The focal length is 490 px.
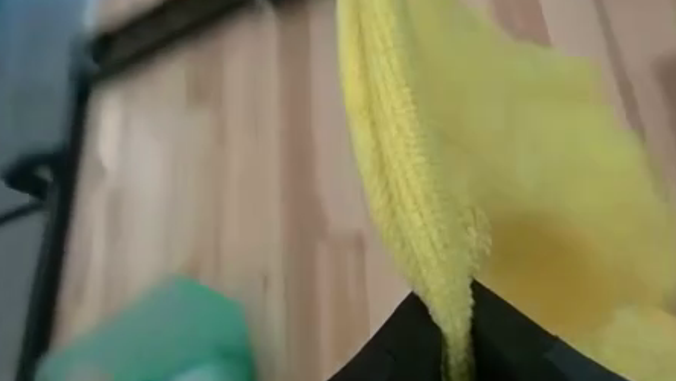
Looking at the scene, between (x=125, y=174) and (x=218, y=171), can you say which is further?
(x=125, y=174)

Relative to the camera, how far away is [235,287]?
1.523ft

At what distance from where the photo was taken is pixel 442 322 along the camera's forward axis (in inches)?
3.15

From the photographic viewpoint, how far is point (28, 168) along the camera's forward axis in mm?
658

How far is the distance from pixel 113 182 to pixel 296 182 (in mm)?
270

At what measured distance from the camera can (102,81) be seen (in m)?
0.70

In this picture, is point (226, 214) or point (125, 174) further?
point (125, 174)

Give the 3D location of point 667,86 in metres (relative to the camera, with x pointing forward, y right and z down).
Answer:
(0.316, 0.227, -0.073)

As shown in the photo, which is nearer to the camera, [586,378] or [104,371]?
[586,378]

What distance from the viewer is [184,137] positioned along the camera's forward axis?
57.3 centimetres

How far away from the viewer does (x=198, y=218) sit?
51.9 centimetres

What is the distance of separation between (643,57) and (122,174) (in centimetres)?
55.2

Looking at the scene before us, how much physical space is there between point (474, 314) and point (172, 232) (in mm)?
492

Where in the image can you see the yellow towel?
(501, 194)

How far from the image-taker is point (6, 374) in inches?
79.65

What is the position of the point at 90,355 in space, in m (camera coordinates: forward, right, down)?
(0.449, -0.213, 0.144)

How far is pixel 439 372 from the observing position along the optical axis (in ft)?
0.21

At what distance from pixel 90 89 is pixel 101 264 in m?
0.26
